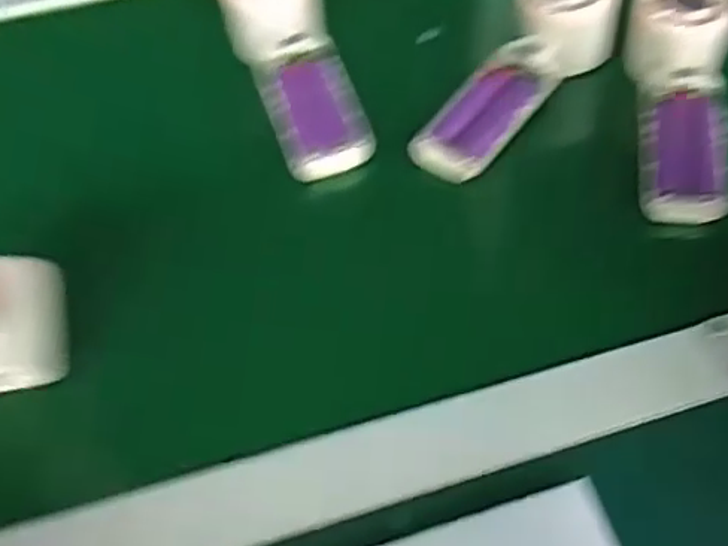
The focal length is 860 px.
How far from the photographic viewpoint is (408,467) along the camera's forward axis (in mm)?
424

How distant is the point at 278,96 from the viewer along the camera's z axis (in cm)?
53.0

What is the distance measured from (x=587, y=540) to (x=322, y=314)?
0.254 metres

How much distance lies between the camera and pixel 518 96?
51.4 cm

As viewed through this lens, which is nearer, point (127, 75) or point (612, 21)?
point (612, 21)

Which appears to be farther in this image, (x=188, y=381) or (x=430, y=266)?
(x=188, y=381)

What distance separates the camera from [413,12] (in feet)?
2.353

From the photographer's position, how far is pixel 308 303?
55.5 centimetres

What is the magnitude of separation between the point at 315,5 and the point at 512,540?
0.360 m

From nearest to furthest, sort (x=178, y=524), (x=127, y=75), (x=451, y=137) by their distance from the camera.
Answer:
(x=178, y=524) → (x=451, y=137) → (x=127, y=75)

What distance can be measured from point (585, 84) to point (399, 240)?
0.163 metres

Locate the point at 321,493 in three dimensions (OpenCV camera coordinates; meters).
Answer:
(-0.020, 0.104, 0.410)

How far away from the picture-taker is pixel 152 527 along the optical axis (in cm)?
38.7

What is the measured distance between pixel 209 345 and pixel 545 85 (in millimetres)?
326

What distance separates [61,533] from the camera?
388mm

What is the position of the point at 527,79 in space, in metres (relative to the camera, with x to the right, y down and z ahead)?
(0.099, -0.117, 0.517)

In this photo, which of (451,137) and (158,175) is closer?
(451,137)

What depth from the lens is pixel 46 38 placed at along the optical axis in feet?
2.037

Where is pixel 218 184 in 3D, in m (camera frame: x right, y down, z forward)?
(-0.112, -0.069, 0.680)

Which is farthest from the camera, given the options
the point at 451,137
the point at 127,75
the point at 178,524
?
the point at 127,75

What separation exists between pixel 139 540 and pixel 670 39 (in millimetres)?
403

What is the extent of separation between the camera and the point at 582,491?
1.179ft

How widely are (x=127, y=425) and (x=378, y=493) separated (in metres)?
0.278
